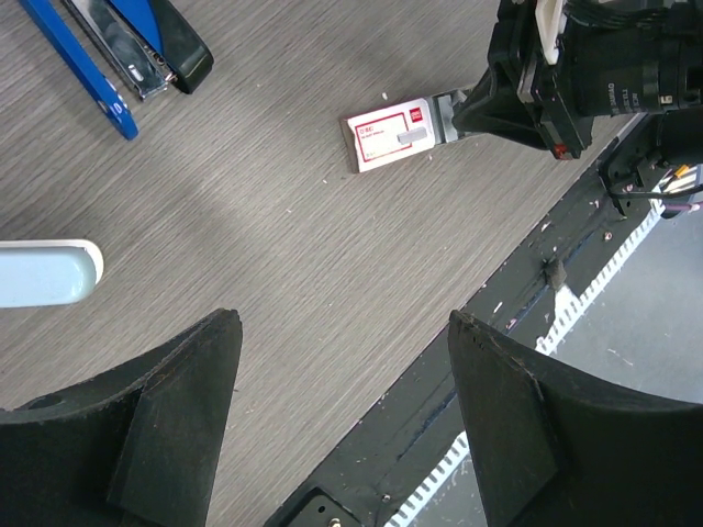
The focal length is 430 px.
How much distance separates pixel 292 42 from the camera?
289mm

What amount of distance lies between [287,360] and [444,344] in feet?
0.486

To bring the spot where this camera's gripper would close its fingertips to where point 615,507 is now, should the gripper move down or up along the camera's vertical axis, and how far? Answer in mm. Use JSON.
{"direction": "down", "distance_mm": 17}

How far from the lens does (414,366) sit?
1.252ft

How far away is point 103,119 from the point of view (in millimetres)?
250

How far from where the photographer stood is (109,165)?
0.256 metres

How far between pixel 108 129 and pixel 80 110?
0.016 metres

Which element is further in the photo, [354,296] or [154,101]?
[354,296]

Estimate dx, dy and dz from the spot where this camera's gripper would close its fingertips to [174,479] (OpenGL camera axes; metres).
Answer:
(-0.035, -0.028, 0.057)

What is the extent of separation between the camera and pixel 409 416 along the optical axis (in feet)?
1.273

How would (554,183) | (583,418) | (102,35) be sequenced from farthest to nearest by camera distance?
1. (554,183)
2. (102,35)
3. (583,418)

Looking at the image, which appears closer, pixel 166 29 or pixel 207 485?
pixel 207 485

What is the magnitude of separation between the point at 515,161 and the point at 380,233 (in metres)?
0.152

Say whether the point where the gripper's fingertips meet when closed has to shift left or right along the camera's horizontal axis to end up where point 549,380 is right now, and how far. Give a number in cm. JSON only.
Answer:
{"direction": "right", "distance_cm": 4.2}

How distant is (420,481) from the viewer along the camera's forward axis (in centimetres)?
40.6

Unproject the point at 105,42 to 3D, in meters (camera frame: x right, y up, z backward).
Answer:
(-0.130, 0.118, -0.226)

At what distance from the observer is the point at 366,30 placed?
0.310m

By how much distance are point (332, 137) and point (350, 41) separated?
0.069m

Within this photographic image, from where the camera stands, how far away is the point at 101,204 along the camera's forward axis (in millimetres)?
257

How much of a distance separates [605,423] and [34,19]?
0.986 ft

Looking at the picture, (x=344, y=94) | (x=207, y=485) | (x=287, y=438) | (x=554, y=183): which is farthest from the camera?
(x=554, y=183)

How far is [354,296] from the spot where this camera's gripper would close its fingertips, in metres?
0.194

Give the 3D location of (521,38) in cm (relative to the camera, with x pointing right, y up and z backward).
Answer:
(8.5, 11.5, -21.6)

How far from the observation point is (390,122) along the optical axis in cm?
31.8

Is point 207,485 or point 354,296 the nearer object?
point 207,485

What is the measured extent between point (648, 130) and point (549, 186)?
0.477 feet

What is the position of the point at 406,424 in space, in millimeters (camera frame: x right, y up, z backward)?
(49, -143, -388)
